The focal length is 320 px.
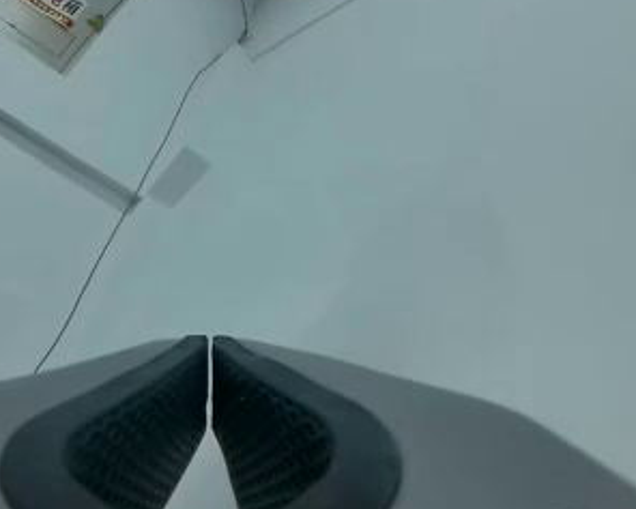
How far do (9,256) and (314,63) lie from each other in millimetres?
976

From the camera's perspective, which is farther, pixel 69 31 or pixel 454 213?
pixel 69 31

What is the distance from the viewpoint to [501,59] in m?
0.474

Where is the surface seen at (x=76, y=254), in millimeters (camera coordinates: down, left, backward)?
(32, 648, -733)

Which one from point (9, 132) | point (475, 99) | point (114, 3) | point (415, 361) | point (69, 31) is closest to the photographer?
point (415, 361)

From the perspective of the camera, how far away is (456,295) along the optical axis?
41.9 cm

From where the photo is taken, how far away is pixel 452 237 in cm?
44.8

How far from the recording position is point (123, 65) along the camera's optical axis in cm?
76.8

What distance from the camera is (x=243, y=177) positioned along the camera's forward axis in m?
0.782

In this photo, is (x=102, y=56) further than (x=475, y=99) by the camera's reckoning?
Yes

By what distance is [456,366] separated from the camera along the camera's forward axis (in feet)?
1.273

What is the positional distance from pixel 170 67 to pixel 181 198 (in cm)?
48.7

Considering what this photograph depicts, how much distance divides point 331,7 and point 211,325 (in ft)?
3.173

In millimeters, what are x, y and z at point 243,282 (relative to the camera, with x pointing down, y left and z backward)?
(57, 141, -635)

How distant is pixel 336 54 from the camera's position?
2.472ft

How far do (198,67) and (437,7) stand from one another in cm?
84.9

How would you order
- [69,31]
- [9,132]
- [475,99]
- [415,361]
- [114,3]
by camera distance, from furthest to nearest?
[114,3], [69,31], [9,132], [475,99], [415,361]

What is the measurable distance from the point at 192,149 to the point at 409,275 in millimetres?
719

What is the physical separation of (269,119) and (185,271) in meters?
0.463

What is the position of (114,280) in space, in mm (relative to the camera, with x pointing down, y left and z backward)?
(104, 589, -853)

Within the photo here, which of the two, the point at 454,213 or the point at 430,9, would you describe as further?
the point at 430,9

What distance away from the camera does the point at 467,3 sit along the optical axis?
1.794ft

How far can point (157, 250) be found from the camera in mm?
886
